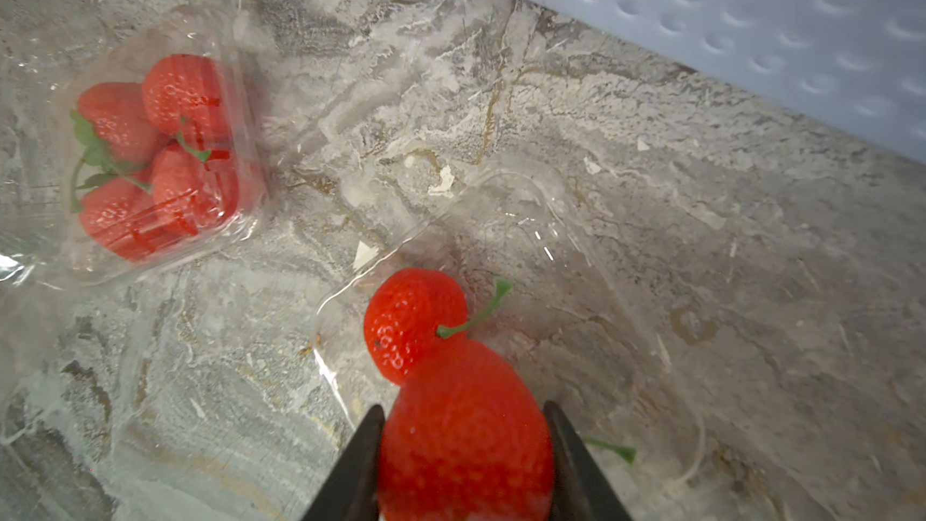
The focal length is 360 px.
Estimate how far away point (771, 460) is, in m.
0.121
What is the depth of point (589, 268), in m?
0.141
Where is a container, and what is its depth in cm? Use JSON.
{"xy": [585, 354], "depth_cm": 13.8}
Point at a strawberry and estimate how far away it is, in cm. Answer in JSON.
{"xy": [467, 469], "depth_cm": 6.7}
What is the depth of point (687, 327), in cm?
13.0
